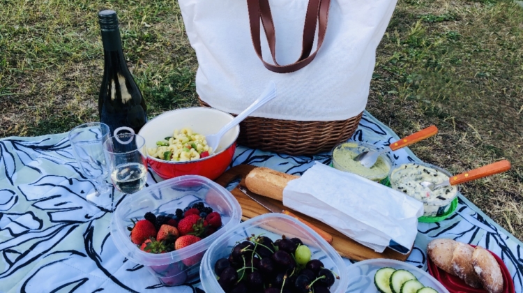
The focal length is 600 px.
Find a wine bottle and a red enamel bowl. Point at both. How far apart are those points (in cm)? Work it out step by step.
Wine bottle: at (118, 81), depth ≈ 122.8 cm
Red enamel bowl: at (197, 126), depth ≈ 129.7 cm
Offset in the image plane ≈ 18.1 cm
Depth offset = 129.7 - 122.8 = 6.9 cm
Straight-line distance = √(offset in the image plane² + depth offset²) = √(18.1² + 6.9²) = 19.4 cm
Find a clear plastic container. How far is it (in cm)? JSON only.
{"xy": [165, 206], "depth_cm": 109.3}
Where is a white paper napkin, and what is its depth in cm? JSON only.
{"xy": [355, 206], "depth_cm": 107.9}
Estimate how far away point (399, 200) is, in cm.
109.7
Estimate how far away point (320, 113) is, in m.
1.24
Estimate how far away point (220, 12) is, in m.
1.20
